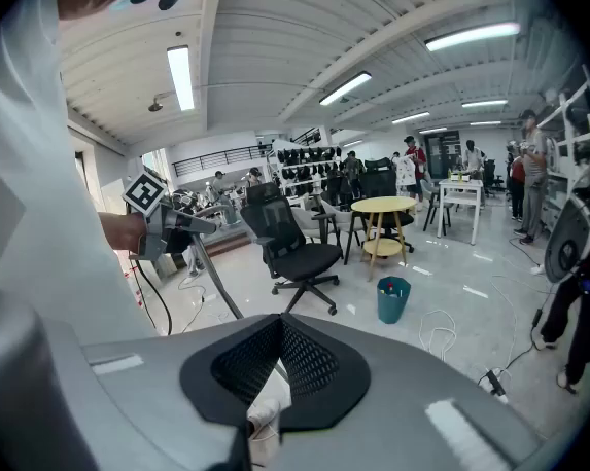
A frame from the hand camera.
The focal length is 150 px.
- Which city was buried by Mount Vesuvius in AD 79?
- Pompeii
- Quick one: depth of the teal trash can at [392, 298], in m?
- approximately 0.83 metres
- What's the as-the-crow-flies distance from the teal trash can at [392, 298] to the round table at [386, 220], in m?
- approximately 1.06 metres
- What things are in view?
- There is a black office chair, a round yellow table, a teal bin, a white table, cables, ceiling lights and several people.
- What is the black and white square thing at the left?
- A printed marker tag
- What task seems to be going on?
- Someone seems to be using hand-held gripper equipment in a busy workspace, but the exact task isn't clear.
